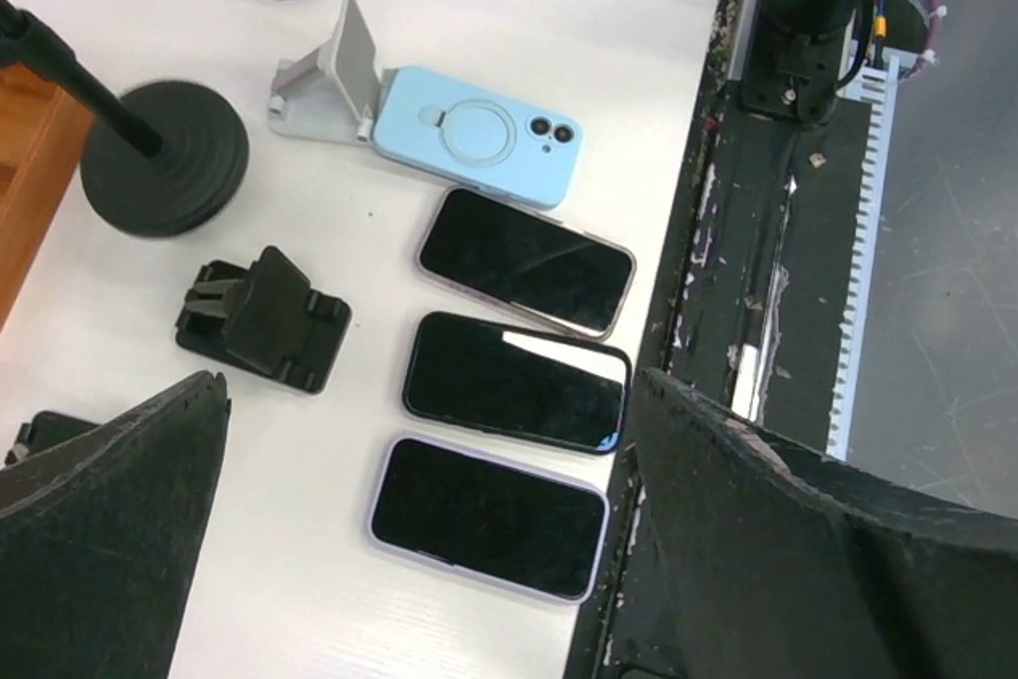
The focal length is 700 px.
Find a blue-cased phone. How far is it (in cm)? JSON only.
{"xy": [455, 131], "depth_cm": 52.1}
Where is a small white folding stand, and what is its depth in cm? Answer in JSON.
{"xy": [307, 84], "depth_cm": 50.8}
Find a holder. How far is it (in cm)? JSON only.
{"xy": [261, 324], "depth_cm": 42.6}
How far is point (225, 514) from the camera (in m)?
0.469
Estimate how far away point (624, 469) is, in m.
0.473
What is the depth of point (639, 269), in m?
0.508
